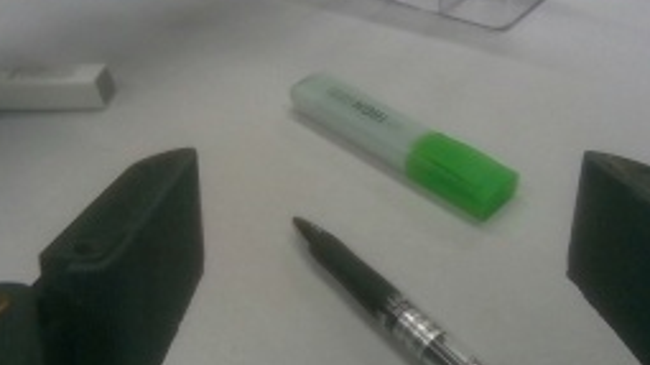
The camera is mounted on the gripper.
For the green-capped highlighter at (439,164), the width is 2.3cm.
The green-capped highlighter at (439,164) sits 22.2cm from the camera.
